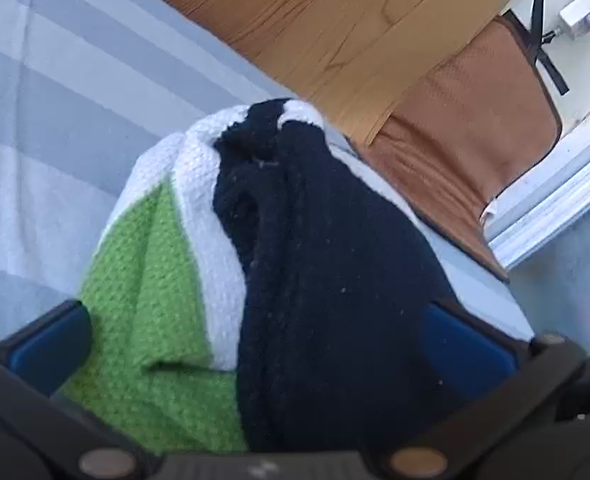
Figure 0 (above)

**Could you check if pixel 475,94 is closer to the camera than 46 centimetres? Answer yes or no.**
No

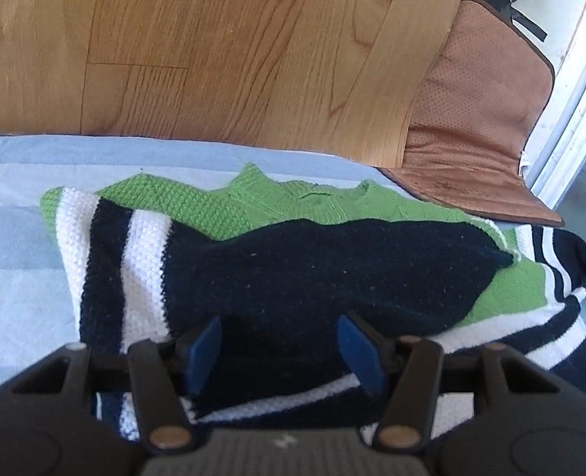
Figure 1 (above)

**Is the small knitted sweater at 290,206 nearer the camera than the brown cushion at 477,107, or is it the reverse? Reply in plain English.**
The small knitted sweater is nearer.

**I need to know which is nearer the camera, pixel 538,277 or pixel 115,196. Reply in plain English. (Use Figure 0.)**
That would be pixel 115,196.

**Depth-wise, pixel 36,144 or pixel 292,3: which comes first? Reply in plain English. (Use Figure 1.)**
Going with pixel 36,144.

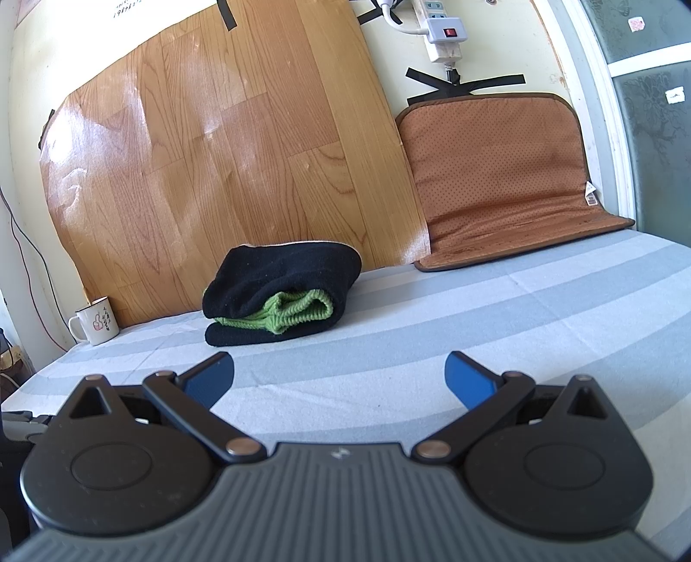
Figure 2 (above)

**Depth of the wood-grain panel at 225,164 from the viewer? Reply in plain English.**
48.5 centimetres from the camera.

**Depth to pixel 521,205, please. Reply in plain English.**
Depth: 45.9 centimetres.

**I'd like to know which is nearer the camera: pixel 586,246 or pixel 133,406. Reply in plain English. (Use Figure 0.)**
pixel 133,406

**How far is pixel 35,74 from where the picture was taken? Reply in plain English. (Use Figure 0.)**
Pixel 35,74 sits about 22.3 centimetres away.

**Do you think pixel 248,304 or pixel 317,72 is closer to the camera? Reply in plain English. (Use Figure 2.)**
Going with pixel 248,304.

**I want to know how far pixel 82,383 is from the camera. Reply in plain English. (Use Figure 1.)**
About 7.3 centimetres.

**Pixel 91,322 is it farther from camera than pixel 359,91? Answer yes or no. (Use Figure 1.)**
No

